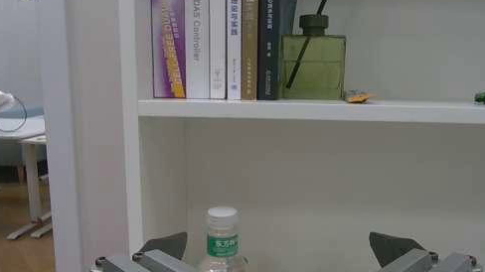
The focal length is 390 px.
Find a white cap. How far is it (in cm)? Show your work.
Position in the image: (221, 216)
Opposite edges: (207, 218), (238, 218)
Apparent span = 238 - 207 = 31 px
True span ~ 3.9 cm
Depth = focal length * true span / apparent span = 390 * 3.9 / 31 = 49.1 cm
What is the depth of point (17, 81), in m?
4.06
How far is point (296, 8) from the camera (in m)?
0.66
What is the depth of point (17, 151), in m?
4.07
